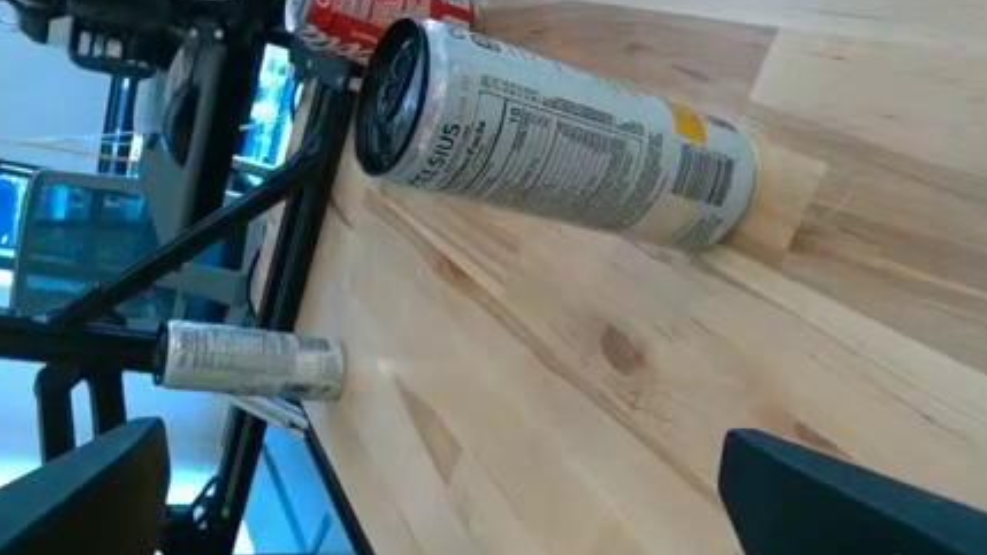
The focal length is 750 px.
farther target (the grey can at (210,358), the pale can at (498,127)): the grey can
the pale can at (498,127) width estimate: 2.1 in
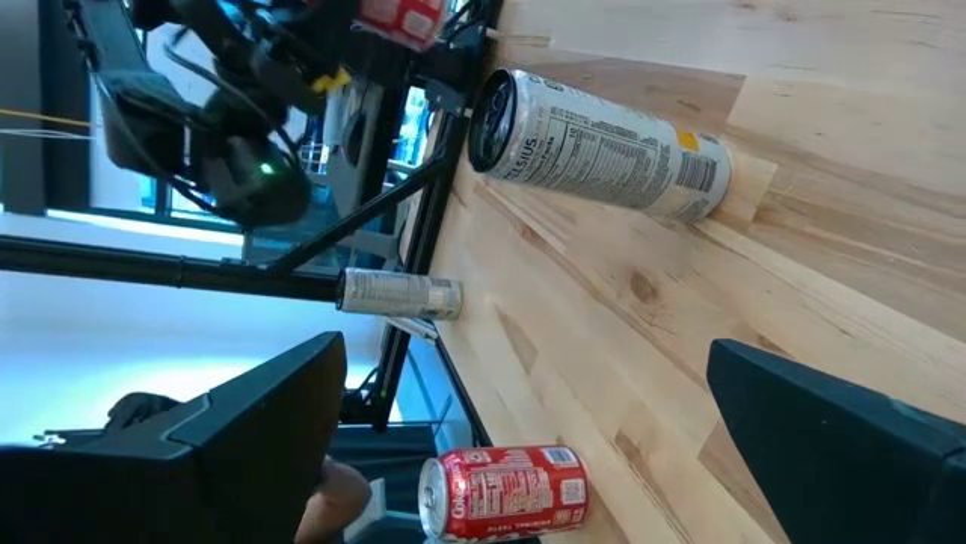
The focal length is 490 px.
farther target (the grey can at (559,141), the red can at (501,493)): the red can
